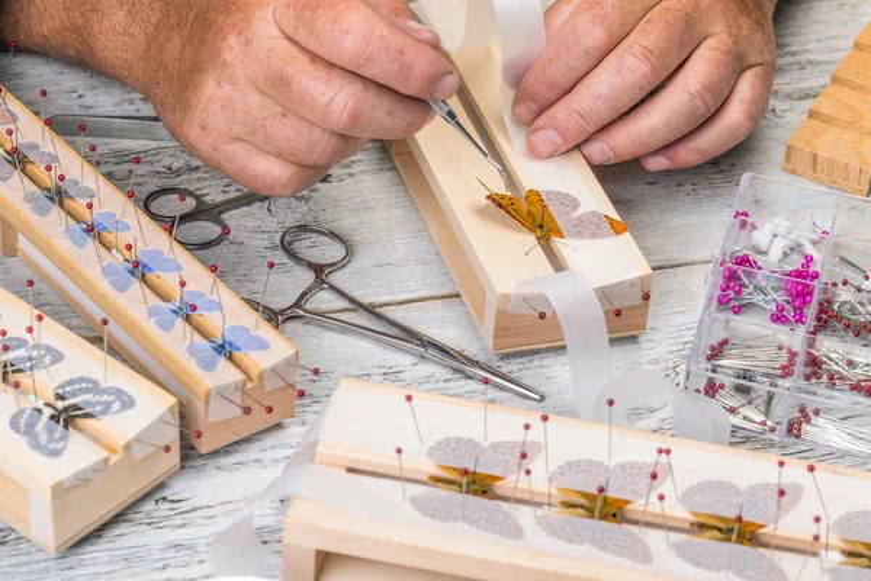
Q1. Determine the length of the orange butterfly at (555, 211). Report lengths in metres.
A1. 0.060 m

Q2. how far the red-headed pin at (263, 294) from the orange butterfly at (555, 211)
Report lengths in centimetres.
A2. 12.9 cm

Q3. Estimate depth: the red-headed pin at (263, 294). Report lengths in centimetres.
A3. 80.6 cm

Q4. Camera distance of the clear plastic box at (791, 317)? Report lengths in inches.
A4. 31.0 in

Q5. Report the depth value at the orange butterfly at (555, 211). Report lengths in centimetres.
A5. 81.7 cm

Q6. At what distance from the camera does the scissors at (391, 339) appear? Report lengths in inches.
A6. 30.8 in

